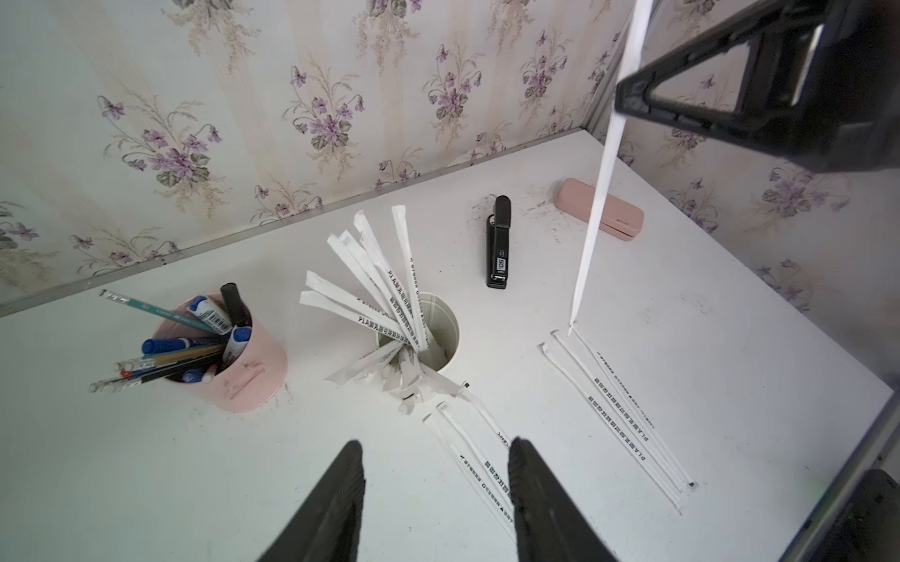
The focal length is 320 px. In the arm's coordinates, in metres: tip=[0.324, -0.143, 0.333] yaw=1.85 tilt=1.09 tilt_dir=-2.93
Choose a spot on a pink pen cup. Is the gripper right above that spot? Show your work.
Pink pen cup: at (254, 371)
Spot straight below the gripper: (412, 500)
Offset right in the picture ≈ -0.176 m
Offset up in the picture ≈ 0.105 m
Picture right, in the arm's axes = (cos(yaw), sin(yaw)) = (cos(1.85), sin(1.85)) = (-0.276, 0.961)
Picture up, in the arm's axes = (-sin(yaw), cos(yaw)) = (-0.961, -0.276)
Move = offset right × picture right + offset up × picture up = -0.176 × (-0.276, 0.961) + 0.105 × (-0.961, -0.276) = (-0.052, -0.198) m
Goal = tip + move = (0.324, -0.143) + (-0.052, -0.198) = (0.272, -0.341) m
Distance to move = √((-0.052)² + (-0.198)²) = 0.205 m
Lined up (within 0.02 m)? 0.205 ≥ 0.02, so no
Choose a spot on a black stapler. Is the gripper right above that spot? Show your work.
Black stapler: at (500, 249)
Spot straight below the gripper: (412, 500)
Offset right in the picture ≈ 0.123 m
Offset up in the picture ≈ 0.314 m
Picture right, in the arm's axes = (cos(yaw), sin(yaw)) = (cos(1.85), sin(1.85)) = (-0.276, 0.961)
Picture up, in the arm's axes = (-sin(yaw), cos(yaw)) = (-0.961, -0.276)
Move = offset right × picture right + offset up × picture up = 0.123 × (-0.276, 0.961) + 0.314 × (-0.961, -0.276) = (-0.336, 0.032) m
Goal = tip + move = (0.324, -0.143) + (-0.336, 0.032) = (-0.012, -0.111) m
Distance to move = √((-0.336)² + 0.032²) = 0.338 m
Lined up (within 0.02 m)? 0.338 ≥ 0.02, so no
